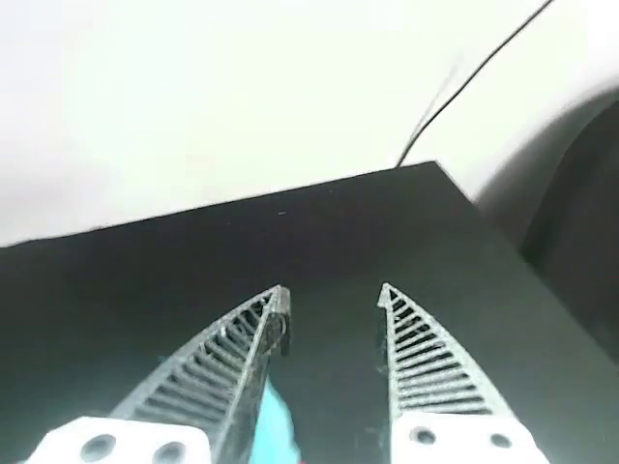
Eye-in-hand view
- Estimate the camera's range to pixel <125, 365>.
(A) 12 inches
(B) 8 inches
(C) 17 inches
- A
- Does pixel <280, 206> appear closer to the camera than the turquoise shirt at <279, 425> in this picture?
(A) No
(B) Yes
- A
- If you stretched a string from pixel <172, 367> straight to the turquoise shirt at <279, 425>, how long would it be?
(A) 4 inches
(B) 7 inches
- B
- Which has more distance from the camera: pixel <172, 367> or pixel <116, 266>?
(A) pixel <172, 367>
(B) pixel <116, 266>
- B
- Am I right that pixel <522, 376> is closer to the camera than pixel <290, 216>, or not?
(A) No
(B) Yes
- B
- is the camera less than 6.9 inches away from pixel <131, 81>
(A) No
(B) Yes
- A
